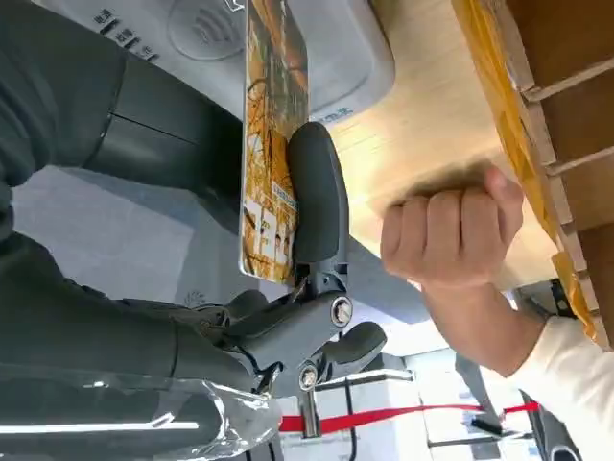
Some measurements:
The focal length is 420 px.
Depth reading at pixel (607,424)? 0.507 meters
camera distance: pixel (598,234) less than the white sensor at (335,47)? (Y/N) N
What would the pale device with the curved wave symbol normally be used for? It appears to be a contactless reader, normally used for tapping cards.
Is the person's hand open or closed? Closed in a fist
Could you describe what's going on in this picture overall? A dark robotic gripper holds a thin card with a yellow-orange picture on it, near a pale rounded device marked with curved wave lines. A person's hand rests on a light wooden surface beside a brown divided container edged with yellow tape. A red strip and some pale furniture or equipment can be seen in the background.
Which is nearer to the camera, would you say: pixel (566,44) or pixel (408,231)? pixel (566,44)
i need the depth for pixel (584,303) 0.168 meters
